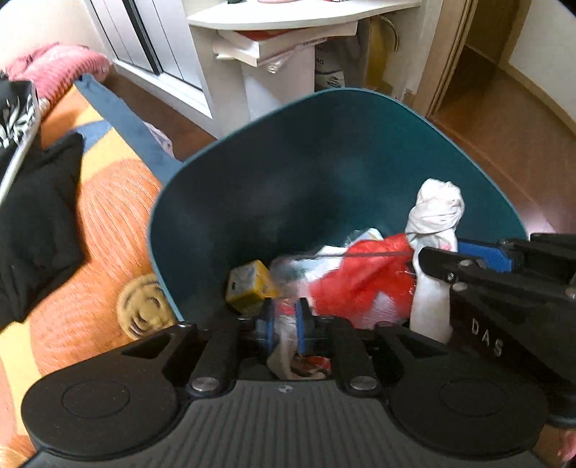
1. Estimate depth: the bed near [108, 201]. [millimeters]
From the lens, the bed near [108, 201] is about 228 millimetres away.
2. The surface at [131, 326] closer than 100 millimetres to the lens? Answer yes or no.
no
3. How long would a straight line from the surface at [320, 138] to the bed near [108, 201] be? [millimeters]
Measured in 3D, the distance from the surface at [320, 138] to the bed near [108, 201] is 217 millimetres.
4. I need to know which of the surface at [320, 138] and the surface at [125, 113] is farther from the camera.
For the surface at [320, 138] versus the surface at [125, 113], the deeper object is the surface at [125, 113].
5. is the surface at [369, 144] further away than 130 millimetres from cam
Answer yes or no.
yes
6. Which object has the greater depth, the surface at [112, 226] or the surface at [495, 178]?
Comparing the surface at [112, 226] with the surface at [495, 178], the object at greater depth is the surface at [495, 178].
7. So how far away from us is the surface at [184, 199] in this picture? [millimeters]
The surface at [184, 199] has a depth from the camera of 176 millimetres.
